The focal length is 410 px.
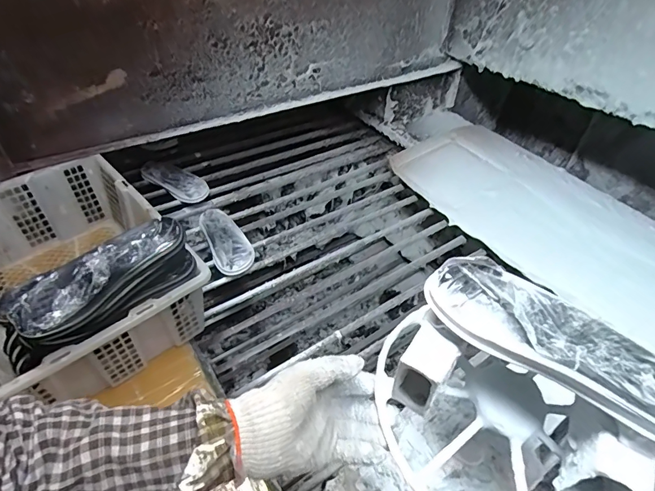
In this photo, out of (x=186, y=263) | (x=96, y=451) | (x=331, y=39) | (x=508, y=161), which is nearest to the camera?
(x=96, y=451)

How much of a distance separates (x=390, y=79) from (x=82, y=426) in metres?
1.248

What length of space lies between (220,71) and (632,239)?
3.607 feet

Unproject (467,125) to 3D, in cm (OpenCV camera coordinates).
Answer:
(48.6, -41.9, 142.8)

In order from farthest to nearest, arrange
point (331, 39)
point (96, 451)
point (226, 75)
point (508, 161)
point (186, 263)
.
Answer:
point (508, 161) > point (331, 39) > point (226, 75) > point (186, 263) > point (96, 451)

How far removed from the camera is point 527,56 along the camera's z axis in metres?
1.211

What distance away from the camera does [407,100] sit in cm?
142.8

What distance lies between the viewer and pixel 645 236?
1042 millimetres

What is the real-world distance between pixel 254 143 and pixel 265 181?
0.211 metres

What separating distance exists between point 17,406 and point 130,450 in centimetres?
10.8

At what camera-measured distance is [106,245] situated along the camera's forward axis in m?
0.593

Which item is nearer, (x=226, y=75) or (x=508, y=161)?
(x=226, y=75)

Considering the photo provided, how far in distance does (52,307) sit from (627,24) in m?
1.285

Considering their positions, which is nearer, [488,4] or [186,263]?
[186,263]

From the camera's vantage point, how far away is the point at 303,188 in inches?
50.25

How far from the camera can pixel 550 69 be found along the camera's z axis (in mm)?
1176

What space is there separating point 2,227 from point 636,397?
106.3 centimetres

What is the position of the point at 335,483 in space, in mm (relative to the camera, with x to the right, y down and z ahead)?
(11, 336, 578)

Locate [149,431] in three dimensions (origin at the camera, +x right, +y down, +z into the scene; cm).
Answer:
(-15.5, 16.2, 35.8)

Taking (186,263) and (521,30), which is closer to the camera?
(186,263)

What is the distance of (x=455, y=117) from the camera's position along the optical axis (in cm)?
147.7

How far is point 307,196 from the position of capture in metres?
1.262

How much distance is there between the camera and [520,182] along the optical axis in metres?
1.196
